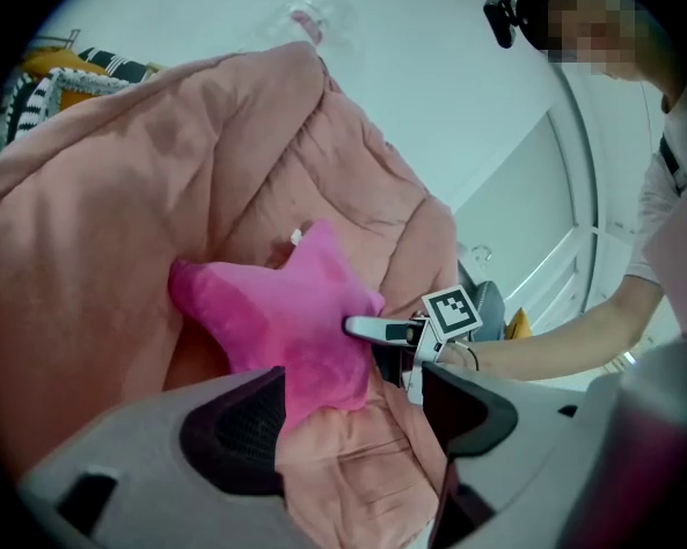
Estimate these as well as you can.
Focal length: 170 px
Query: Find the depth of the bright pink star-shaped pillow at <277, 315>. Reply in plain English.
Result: Along the camera's viewing axis, the bright pink star-shaped pillow at <277, 315> is 16.3 cm out.
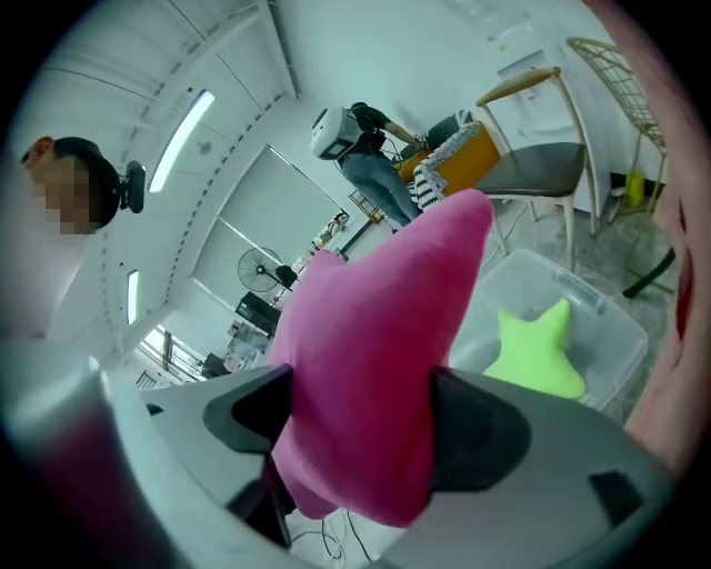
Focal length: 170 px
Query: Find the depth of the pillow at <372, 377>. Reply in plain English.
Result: Along the camera's viewing axis, the pillow at <372, 377> is 6.8 cm out.
